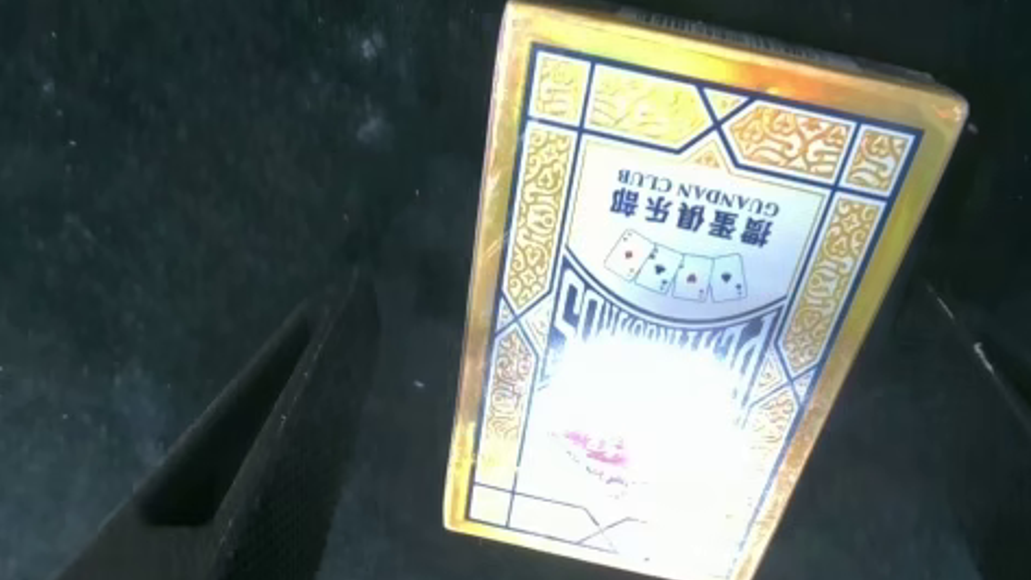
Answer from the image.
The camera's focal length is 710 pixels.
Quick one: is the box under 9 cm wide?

yep

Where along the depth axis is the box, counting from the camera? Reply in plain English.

9.8 cm.

